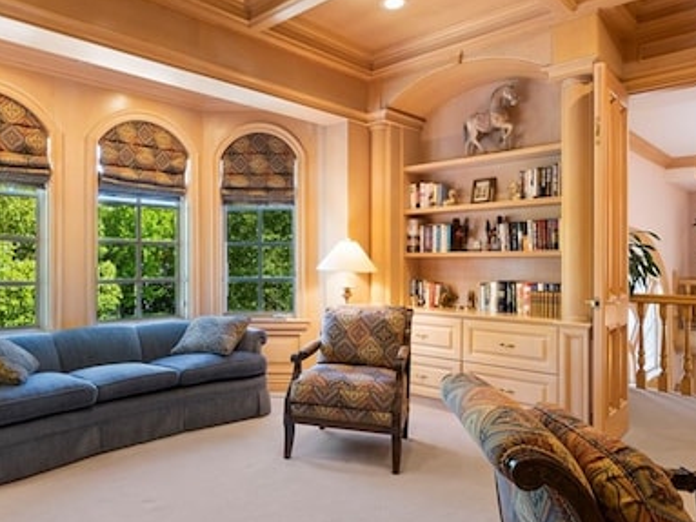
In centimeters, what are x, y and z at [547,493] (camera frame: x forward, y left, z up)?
(110, -39, -46)

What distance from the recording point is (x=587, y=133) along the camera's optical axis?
3.82 meters

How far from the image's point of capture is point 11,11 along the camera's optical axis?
264cm

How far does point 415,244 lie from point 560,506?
13.3 ft

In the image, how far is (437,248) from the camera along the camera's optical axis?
193 inches

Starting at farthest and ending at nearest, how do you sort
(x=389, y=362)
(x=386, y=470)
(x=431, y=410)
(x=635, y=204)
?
1. (x=635, y=204)
2. (x=431, y=410)
3. (x=389, y=362)
4. (x=386, y=470)

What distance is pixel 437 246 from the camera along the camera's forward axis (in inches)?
193

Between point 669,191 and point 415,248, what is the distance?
5.42 metres

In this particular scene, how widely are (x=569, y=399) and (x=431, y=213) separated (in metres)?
1.99

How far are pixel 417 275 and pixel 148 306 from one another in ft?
8.42

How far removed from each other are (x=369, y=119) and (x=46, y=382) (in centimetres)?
348

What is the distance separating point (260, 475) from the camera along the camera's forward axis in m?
2.98

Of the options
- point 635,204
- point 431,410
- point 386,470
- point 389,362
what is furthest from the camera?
point 635,204

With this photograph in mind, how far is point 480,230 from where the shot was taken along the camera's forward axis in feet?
16.0

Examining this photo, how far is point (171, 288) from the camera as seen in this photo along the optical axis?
4820mm

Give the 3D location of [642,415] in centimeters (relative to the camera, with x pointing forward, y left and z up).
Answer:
(445, -228, -121)

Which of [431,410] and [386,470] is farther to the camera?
[431,410]

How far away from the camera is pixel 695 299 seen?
191 inches

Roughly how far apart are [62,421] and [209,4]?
285 centimetres

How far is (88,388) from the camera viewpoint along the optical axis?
122 inches

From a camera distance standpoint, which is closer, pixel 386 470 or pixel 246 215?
pixel 386 470

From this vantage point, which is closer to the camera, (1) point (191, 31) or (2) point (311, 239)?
(1) point (191, 31)

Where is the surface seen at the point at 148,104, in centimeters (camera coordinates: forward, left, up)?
(448, 178, 138)
